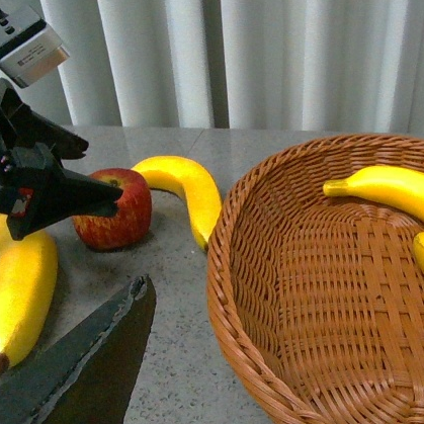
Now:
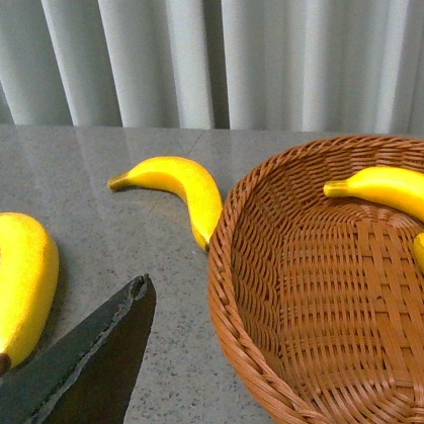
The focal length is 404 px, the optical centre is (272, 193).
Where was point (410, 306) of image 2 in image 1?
[409, 305]
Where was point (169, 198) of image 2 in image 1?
[168, 198]
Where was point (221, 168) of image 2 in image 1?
[220, 168]
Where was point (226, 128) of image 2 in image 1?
[225, 127]
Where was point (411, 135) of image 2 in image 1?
[411, 134]
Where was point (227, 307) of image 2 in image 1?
[225, 306]
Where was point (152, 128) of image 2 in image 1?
[151, 127]
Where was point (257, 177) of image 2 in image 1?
[256, 176]
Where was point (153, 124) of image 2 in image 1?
[152, 124]
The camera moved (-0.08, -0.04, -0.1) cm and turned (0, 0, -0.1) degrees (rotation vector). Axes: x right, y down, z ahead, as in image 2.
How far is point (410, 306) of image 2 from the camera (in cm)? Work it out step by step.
In image 1: (409, 305)
Lens distortion: small
With the camera's turn undone = (409, 305) rotated by (0, 0, 0.1) degrees = (409, 305)
Disparity in x = 409 - 410 = -1 px, too small to triangulate
Depth ≈ 29.2 cm
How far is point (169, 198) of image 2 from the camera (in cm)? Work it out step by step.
In image 1: (168, 198)
Lens distortion: small
With the camera's turn undone = (168, 198) rotated by (0, 0, 0.1) degrees = (168, 198)
Disparity in x = 168 - 169 = -1 px, too small to triangulate
Depth ≈ 44.4 cm
